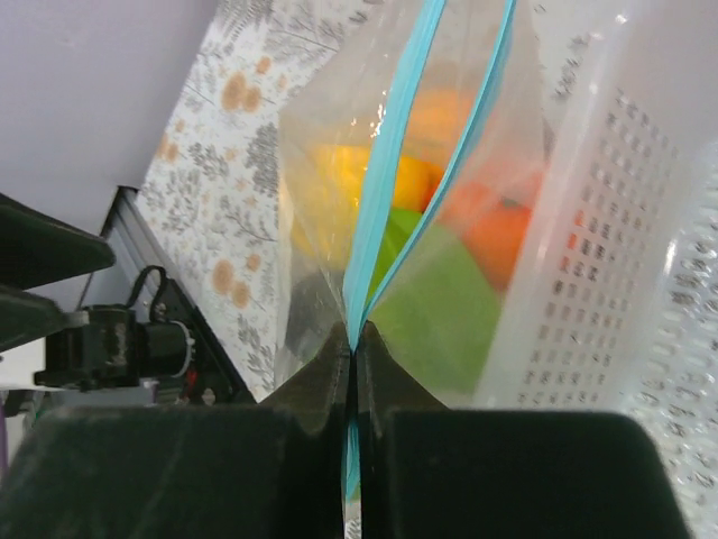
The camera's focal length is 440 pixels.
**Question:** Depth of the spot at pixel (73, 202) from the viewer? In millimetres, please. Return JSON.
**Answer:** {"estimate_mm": 645}

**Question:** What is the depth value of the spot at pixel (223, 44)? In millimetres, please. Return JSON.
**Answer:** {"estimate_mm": 544}

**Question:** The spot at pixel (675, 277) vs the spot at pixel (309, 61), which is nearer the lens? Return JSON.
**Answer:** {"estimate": "spot at pixel (675, 277)"}

